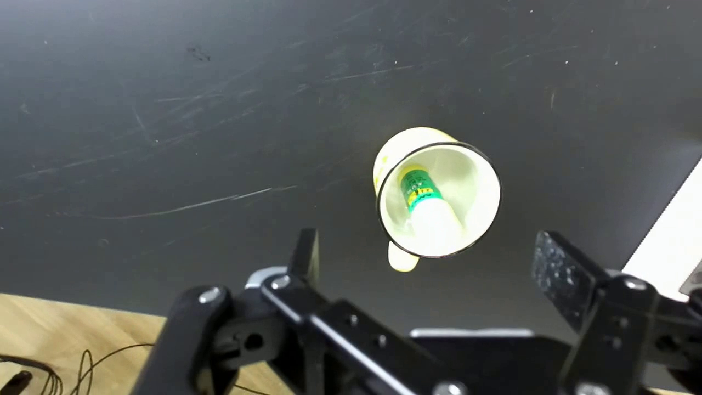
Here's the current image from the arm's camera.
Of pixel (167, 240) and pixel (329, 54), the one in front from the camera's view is pixel (329, 54).
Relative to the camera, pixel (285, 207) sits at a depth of 39 cm.
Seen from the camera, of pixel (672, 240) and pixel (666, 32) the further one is pixel (672, 240).
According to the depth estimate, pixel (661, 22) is 35 cm from the camera.
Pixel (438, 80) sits 36 cm from the camera.
